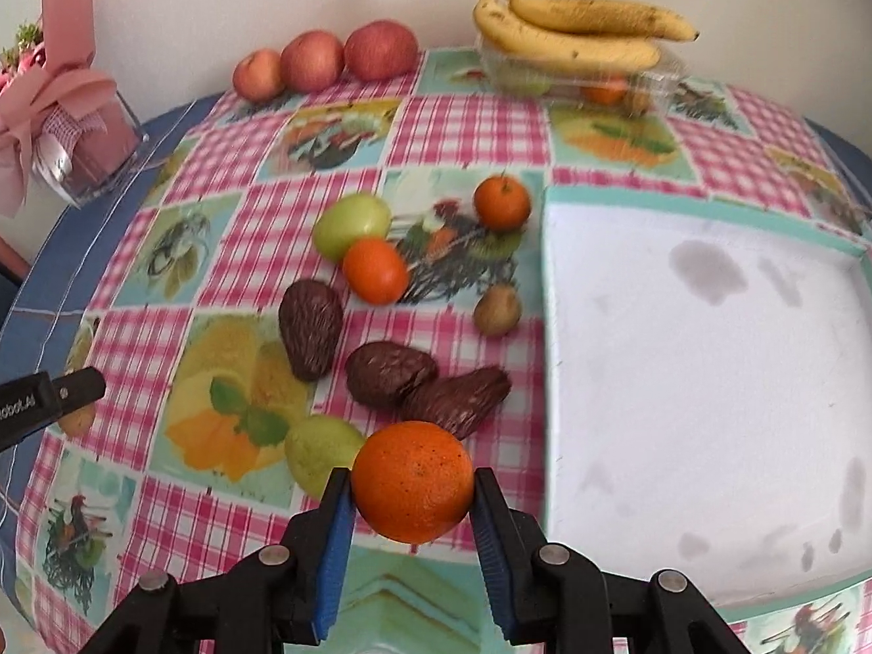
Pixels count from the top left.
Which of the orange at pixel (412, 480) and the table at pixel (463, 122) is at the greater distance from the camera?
The table.
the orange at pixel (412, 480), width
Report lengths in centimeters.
About 3.5 cm.
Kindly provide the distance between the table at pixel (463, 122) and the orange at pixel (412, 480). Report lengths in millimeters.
About 303 mm.
